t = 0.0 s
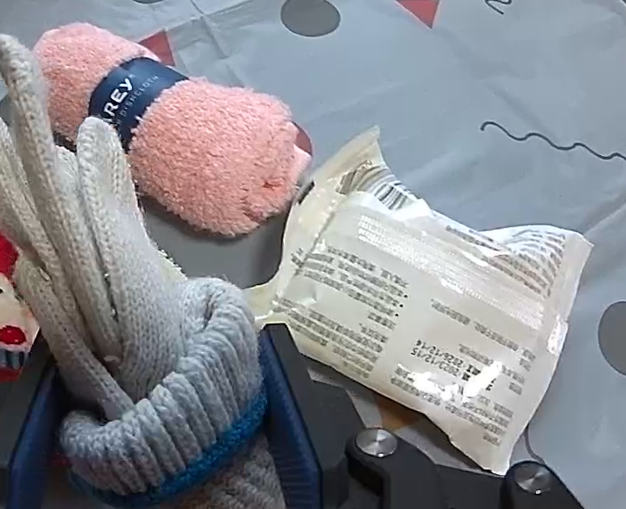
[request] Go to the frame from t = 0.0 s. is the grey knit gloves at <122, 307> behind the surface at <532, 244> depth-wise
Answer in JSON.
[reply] {"answer": false}
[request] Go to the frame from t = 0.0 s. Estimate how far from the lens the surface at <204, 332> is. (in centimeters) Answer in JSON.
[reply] {"answer_cm": 9.9}
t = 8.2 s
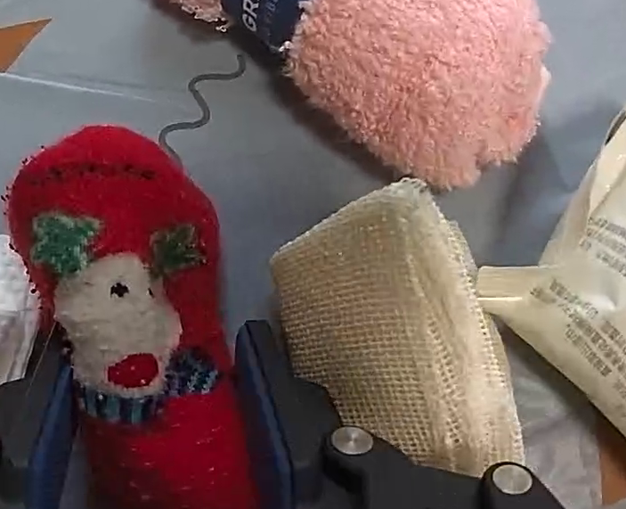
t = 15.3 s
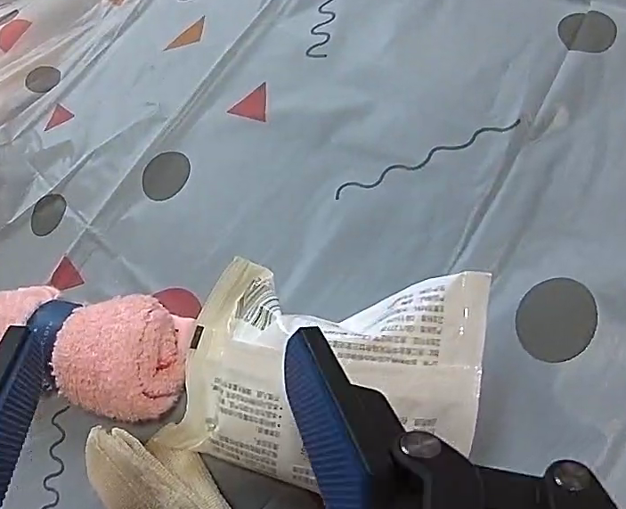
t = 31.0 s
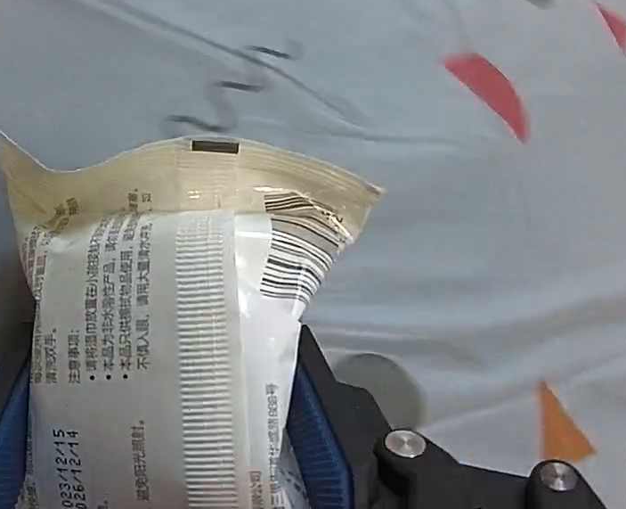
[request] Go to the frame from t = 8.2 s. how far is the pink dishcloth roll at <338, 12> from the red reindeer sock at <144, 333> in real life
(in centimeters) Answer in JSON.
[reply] {"answer_cm": 7.7}
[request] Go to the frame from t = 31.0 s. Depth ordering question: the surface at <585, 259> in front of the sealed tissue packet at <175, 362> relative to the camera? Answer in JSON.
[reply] {"answer": false}
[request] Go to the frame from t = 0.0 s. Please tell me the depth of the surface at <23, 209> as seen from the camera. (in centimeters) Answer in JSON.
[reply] {"answer_cm": 8.6}
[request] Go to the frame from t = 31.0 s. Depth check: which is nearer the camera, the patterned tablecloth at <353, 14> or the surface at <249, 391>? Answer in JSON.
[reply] {"answer": "surface at <249, 391>"}
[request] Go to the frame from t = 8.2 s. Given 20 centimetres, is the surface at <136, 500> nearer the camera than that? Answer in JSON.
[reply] {"answer": true}
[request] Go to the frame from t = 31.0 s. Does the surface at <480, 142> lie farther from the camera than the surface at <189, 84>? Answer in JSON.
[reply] {"answer": true}
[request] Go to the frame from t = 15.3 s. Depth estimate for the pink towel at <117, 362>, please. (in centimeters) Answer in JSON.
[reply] {"answer_cm": 21.1}
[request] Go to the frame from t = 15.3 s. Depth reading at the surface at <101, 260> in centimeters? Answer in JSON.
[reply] {"answer_cm": 28.5}
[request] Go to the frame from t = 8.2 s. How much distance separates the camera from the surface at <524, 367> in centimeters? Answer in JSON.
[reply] {"answer_cm": 12.3}
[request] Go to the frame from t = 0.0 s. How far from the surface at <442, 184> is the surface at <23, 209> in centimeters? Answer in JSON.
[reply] {"answer_cm": 17.1}
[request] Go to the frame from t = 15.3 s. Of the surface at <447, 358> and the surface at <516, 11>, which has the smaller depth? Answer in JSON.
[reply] {"answer": "surface at <447, 358>"}
